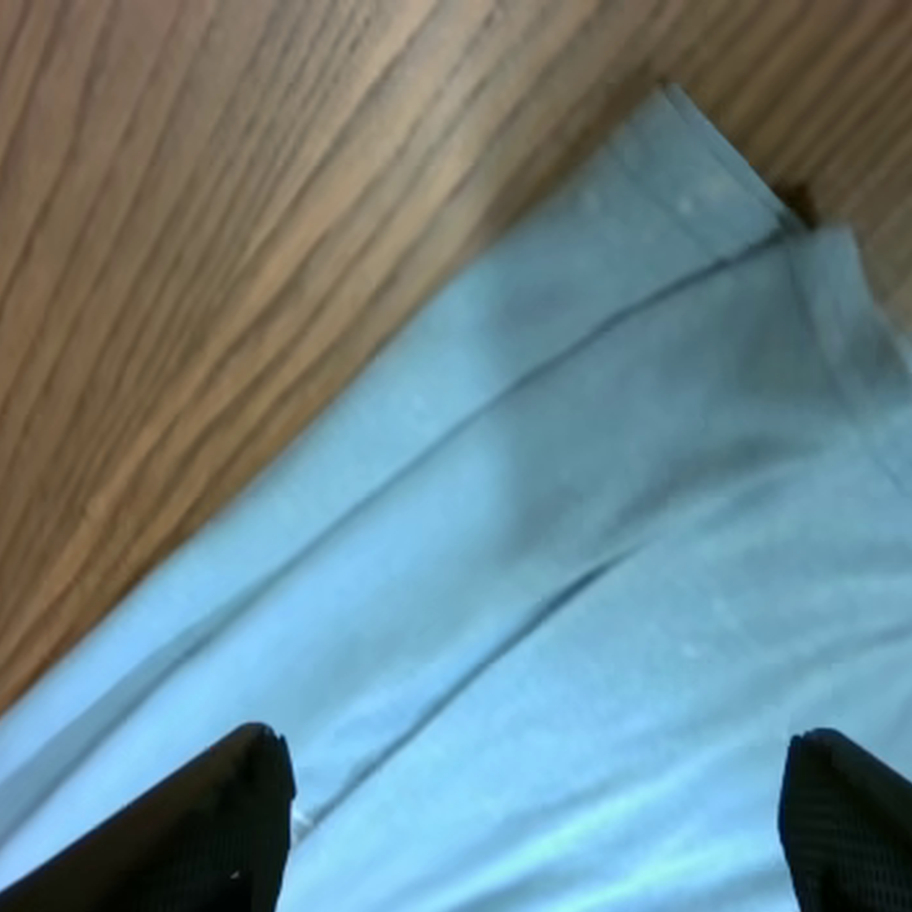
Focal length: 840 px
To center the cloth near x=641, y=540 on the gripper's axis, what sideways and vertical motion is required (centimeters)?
right by 3, down by 4
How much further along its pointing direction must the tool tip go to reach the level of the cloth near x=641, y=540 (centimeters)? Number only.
13
